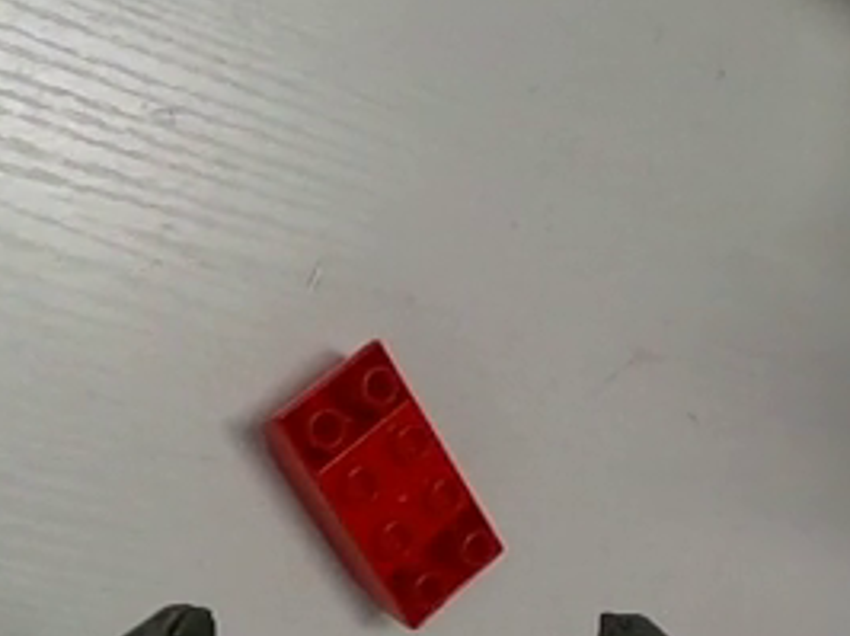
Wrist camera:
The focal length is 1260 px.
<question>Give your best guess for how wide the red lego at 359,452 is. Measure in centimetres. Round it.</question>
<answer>roughly 3 cm</answer>
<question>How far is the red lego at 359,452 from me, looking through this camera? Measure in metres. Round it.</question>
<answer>roughly 0.29 m</answer>
